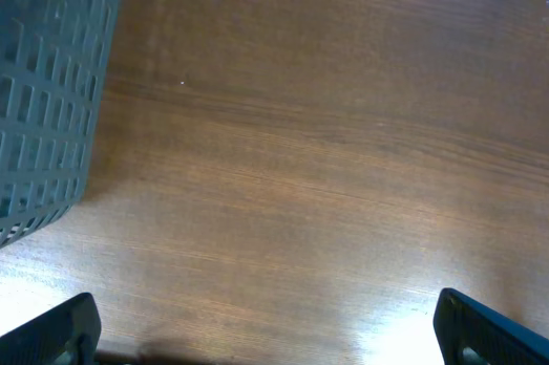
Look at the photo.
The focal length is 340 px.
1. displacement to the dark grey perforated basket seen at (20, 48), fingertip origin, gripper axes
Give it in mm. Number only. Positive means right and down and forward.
[-168, -58, 174]
